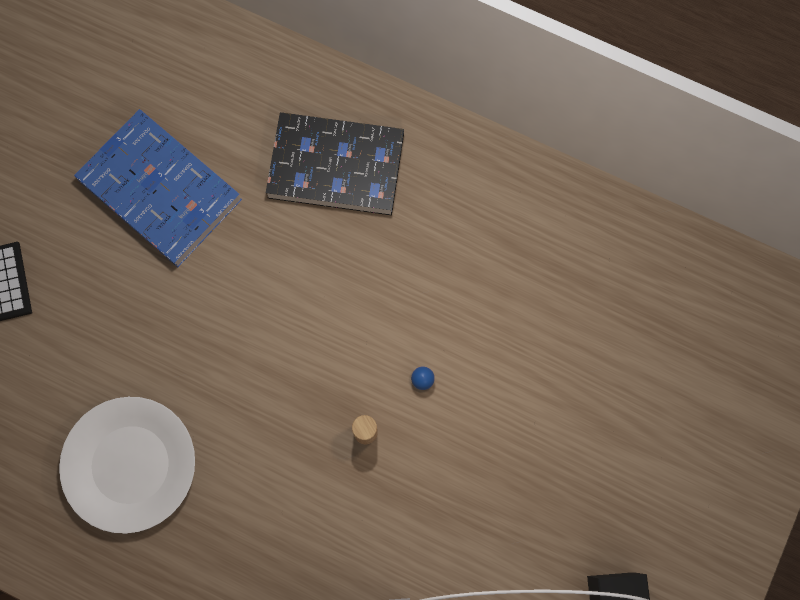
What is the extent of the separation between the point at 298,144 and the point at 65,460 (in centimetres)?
66.6

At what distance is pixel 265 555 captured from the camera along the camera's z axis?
1.725 meters

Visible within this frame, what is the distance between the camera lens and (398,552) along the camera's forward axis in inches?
67.99

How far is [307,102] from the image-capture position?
1899mm

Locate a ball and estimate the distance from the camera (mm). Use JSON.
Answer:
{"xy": [422, 378], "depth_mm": 1750}

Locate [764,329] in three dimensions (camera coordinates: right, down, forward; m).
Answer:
(0.628, 0.051, 1.811)

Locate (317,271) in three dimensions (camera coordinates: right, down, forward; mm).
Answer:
(-144, -50, 1830)

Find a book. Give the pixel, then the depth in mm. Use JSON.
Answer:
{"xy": [158, 187], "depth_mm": 1830}

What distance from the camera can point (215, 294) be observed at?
1.820 metres

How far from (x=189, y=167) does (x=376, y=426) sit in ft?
1.858

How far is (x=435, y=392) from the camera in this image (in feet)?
5.856

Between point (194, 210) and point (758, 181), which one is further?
point (194, 210)

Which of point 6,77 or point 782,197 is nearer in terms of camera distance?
point 782,197

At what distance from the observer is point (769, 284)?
182.9 centimetres

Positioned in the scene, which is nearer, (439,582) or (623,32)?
(439,582)

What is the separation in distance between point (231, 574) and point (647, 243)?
35.66 inches

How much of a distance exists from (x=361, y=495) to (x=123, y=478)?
0.397 meters

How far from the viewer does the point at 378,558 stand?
67.90 inches

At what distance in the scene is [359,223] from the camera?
185.0 cm
